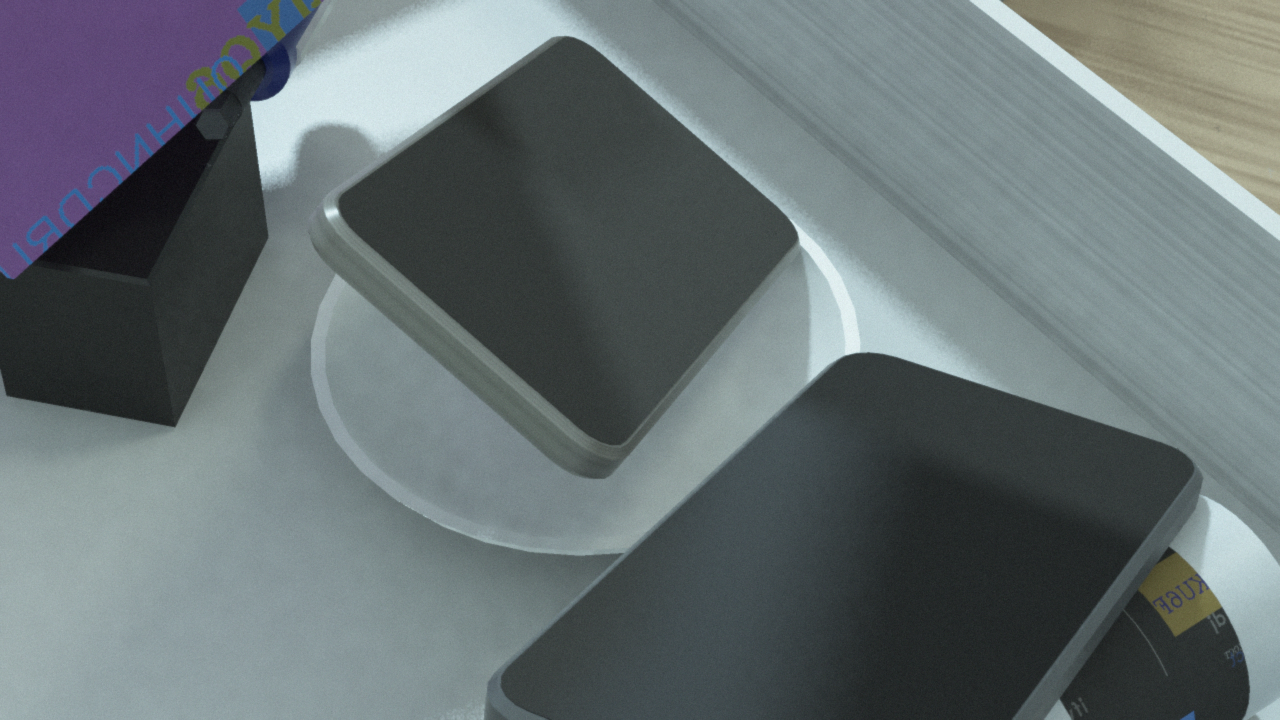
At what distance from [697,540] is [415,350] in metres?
0.145

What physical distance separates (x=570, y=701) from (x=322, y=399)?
0.161 m

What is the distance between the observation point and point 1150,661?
538 millimetres

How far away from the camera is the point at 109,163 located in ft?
1.951

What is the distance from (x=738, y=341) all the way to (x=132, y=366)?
0.421 feet

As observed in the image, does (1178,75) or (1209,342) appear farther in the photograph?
(1178,75)

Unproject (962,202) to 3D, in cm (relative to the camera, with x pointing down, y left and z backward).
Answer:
(-3.4, -7.1, -65.5)

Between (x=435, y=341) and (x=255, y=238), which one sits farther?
(x=255, y=238)

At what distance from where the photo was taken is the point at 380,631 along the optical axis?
0.596 metres

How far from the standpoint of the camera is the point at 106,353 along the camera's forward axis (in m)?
0.622

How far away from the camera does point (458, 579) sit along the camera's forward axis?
1.984 ft

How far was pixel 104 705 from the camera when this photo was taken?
583 mm

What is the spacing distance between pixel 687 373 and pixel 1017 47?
111mm

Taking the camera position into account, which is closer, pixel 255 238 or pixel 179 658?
pixel 179 658

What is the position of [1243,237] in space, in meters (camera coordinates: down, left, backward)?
(-0.024, -0.116, -0.576)

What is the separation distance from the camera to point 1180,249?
23.44 inches

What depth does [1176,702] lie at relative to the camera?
1.771ft
